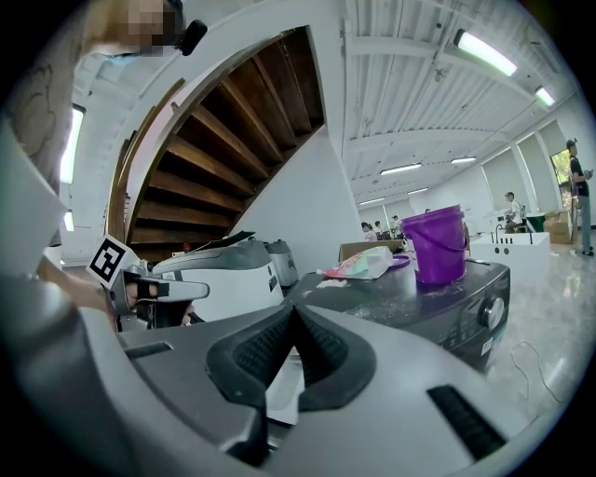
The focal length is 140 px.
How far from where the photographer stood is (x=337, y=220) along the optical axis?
1.626m

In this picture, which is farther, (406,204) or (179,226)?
(406,204)

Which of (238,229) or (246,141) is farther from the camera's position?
(238,229)

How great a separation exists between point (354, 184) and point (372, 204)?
2.639ft

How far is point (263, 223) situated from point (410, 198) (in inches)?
169.30

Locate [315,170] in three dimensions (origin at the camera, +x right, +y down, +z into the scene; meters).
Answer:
(0.197, -0.831, 1.647)

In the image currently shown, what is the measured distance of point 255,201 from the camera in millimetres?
1726

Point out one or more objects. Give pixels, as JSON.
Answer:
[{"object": "white drawer", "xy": [284, 390]}]

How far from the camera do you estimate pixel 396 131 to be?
6.085ft

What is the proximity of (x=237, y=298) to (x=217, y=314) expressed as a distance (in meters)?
0.092

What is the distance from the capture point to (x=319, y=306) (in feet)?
1.058

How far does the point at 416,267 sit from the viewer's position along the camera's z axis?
0.966 feet

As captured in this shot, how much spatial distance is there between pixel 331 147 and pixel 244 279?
1.856 m

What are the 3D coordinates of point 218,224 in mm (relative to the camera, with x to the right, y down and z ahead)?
(-1014, -165, 1629)

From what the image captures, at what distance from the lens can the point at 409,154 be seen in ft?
8.162

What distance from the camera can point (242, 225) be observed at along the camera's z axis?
1.753 metres

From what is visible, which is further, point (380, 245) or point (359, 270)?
point (380, 245)

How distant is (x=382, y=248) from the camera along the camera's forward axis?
48.2 centimetres
